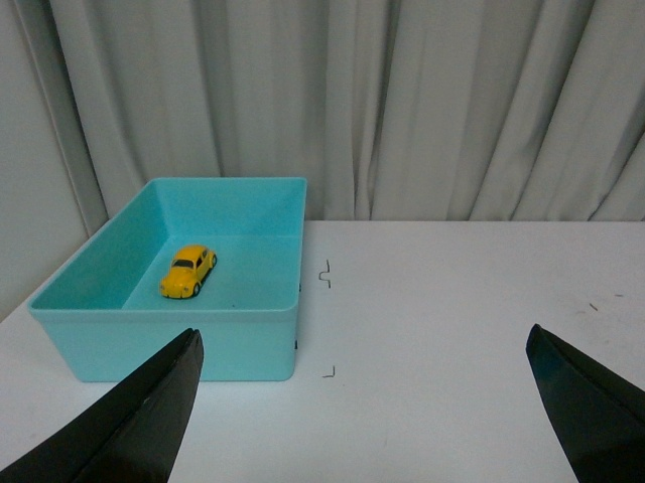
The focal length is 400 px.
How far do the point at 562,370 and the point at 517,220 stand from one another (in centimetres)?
70.7

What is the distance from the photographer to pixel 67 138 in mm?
569

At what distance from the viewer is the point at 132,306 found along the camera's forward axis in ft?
1.616

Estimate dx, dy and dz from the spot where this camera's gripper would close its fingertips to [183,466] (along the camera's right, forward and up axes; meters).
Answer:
(-0.123, 0.229, -0.160)

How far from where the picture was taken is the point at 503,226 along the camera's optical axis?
2.319ft

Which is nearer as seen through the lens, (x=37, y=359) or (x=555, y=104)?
(x=37, y=359)

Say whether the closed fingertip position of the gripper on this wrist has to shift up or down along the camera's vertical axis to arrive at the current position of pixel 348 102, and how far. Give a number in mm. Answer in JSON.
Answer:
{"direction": "up", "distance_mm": 220}

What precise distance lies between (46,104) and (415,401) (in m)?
0.590

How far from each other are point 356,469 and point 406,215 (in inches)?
16.67

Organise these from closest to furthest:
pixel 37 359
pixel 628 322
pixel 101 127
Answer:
1. pixel 37 359
2. pixel 628 322
3. pixel 101 127

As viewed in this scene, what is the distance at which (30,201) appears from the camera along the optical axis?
0.516 metres

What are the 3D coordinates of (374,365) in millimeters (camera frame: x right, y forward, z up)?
(56, 429, -126)

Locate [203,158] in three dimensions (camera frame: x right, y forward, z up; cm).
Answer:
(-17.8, 60.0, 13.3)

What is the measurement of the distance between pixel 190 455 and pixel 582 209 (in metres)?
0.655

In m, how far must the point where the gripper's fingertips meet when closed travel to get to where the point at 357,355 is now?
0.354

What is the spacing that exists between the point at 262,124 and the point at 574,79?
17.13 inches

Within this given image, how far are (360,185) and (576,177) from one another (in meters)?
0.333

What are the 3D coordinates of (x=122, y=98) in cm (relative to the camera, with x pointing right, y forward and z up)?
(-28.2, 56.4, 21.1)

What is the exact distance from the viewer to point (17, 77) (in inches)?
19.18

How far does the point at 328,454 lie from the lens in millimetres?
344

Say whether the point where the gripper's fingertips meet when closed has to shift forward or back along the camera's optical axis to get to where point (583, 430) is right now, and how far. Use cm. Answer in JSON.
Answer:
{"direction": "back", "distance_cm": 2.0}

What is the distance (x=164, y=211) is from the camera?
0.614m

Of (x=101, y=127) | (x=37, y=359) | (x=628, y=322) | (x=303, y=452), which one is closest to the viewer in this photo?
(x=303, y=452)

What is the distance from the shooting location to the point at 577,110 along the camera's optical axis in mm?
563

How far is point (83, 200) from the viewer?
2.002ft

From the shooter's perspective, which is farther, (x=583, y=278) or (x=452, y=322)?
(x=583, y=278)

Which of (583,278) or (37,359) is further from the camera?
(583,278)
